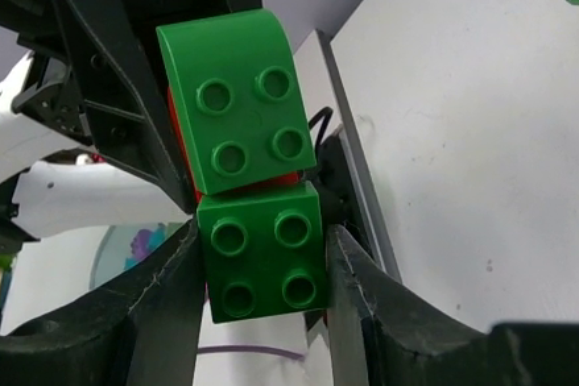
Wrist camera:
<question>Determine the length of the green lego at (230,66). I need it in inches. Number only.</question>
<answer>1.8</answer>
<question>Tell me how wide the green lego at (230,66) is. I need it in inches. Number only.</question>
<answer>1.3</answer>
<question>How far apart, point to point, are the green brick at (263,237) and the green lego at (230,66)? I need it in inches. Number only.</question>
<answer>1.8</answer>
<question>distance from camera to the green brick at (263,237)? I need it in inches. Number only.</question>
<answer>5.4</answer>
